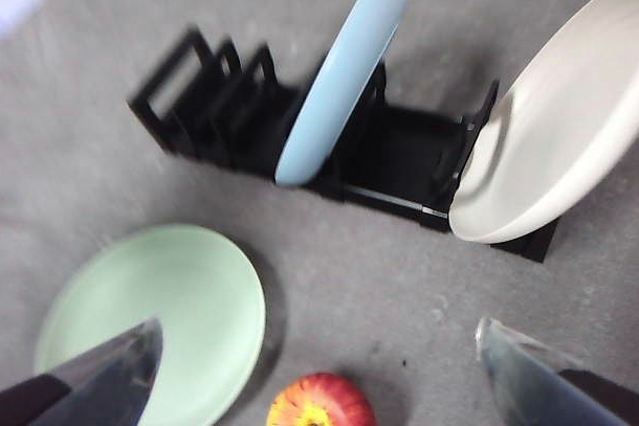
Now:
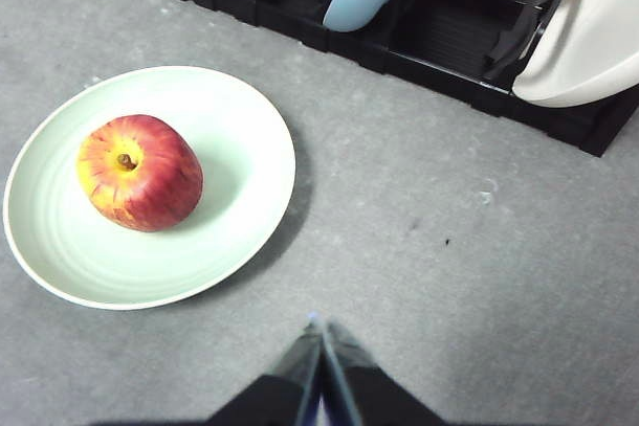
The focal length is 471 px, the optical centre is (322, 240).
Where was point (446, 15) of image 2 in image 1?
[395, 137]
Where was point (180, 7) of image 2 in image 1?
[171, 161]
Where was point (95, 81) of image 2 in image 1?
[108, 241]
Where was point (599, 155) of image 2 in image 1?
[541, 261]
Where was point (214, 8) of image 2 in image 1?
[198, 160]
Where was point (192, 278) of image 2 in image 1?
[186, 423]
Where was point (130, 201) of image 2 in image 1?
hidden
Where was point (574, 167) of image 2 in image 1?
[517, 276]
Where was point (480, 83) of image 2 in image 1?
[423, 209]
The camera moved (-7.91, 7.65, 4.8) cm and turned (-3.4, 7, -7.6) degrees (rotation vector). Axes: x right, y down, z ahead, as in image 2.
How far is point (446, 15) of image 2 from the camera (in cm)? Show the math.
In image 1: (395, 137)
Lens distortion: small
Without the rotation = (395, 137) rotated by (3.4, -7, 7.6) degrees = (352, 116)
Disparity in y = 116 - 15 = 101 px
Pixels from centre = 116 - 240 = -124 px
Depth = (focal length × move down - pixels from centre × move ahead) / disparity = (471 × 7.65 - (-124) × 4.8) / 101 = (3603.15 - (-595.2)) / 101 = 4198.35 / 101 = 41.6 cm
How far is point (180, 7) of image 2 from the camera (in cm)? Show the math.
In image 1: (171, 161)
Lens distortion: small
Without the rotation = (171, 161) rotated by (3.4, -7, 7.6) degrees = (117, 103)
Disparity in y = 103 - 7 = 96 px
Pixels from centre = 103 - 240 = -137 px
Depth = (focal length × move down - pixels from centre × move ahead) / disparity = (471 × 7.65 - (-137) × 4.8) / 96 = (3603.15 - (-657.6)) / 96 = 4260.75 / 96 = 44.4 cm
